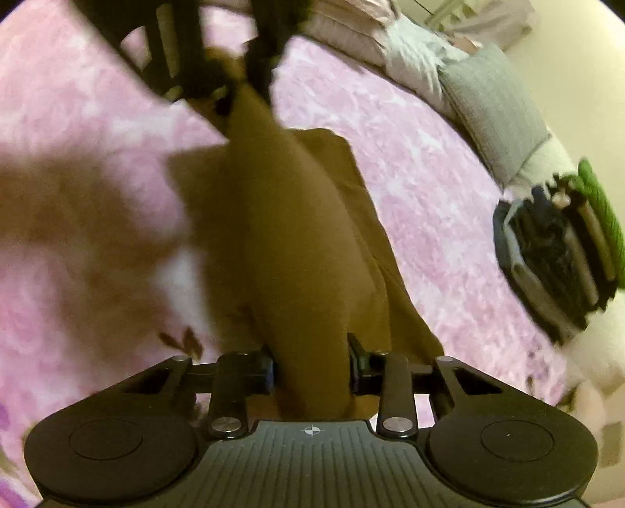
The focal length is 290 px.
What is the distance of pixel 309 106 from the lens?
393 mm

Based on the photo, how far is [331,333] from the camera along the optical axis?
102 mm

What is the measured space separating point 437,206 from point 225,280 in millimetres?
390

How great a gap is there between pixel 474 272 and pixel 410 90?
21.36 inches

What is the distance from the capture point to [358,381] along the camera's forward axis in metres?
0.09

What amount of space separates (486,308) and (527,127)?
0.68 metres

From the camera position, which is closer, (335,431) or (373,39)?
(335,431)

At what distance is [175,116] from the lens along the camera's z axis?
10.08 inches

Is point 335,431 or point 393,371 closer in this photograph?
point 335,431

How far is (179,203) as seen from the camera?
0.751ft

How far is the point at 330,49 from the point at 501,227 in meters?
0.57

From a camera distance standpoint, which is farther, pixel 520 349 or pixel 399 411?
pixel 520 349

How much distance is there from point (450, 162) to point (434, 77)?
0.896 feet

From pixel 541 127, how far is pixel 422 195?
0.69m

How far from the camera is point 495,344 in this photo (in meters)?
0.40

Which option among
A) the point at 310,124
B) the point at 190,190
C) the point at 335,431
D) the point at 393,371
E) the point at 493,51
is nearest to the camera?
the point at 335,431

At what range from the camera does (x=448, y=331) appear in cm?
34.6

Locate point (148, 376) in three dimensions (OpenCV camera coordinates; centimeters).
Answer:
(-4.8, 3.2, 7.3)

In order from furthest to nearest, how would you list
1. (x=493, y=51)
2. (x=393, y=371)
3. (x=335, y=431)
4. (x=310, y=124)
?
(x=493, y=51) → (x=310, y=124) → (x=393, y=371) → (x=335, y=431)

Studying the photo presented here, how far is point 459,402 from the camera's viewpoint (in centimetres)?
6.1

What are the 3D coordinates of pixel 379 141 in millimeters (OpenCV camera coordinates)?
(118, -216, 451)

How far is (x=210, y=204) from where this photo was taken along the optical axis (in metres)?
0.24

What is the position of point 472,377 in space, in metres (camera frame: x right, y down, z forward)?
(0.049, 0.033, 0.074)
